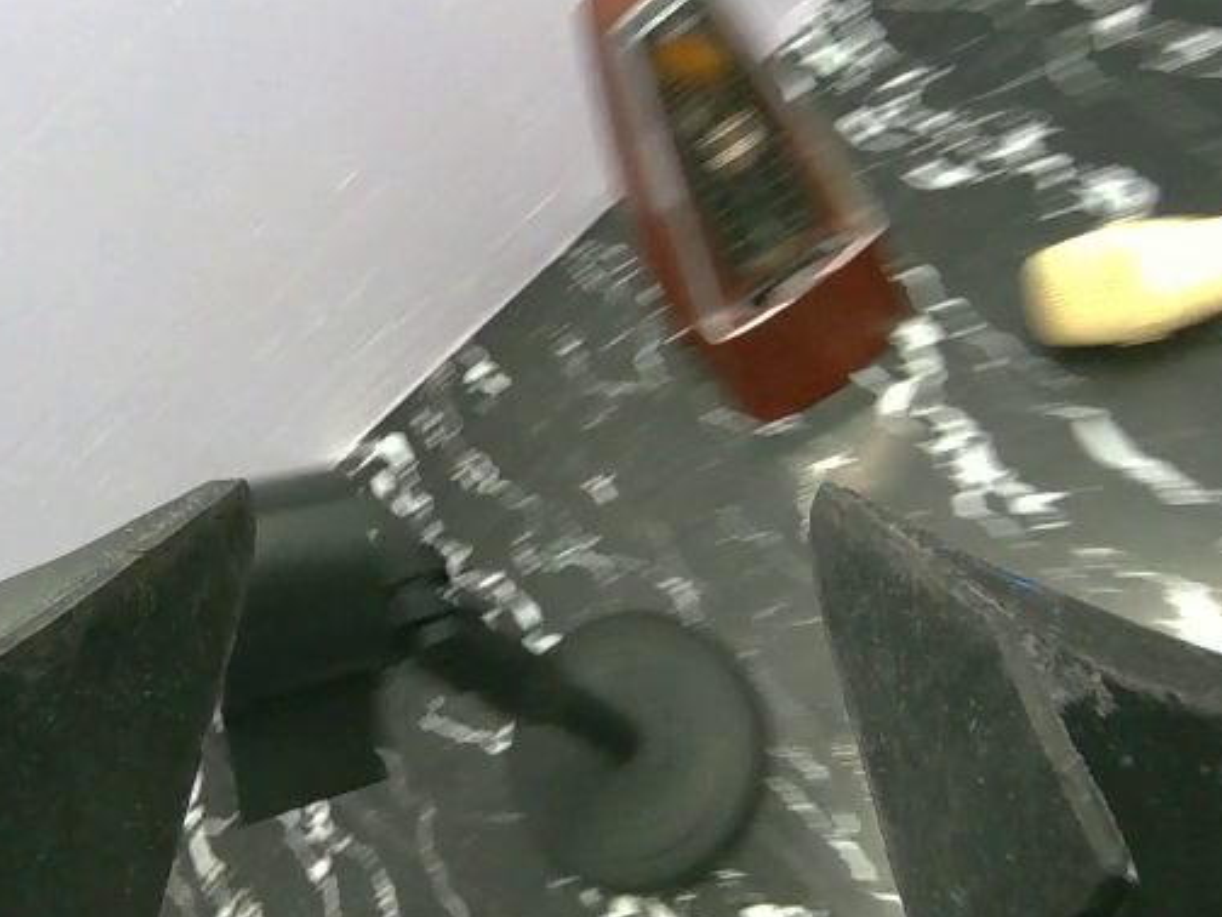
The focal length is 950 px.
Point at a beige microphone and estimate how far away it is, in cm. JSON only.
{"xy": [1138, 280], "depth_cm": 35.3}
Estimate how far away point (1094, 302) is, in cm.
36.2
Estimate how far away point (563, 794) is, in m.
0.384
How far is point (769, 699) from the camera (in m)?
0.381
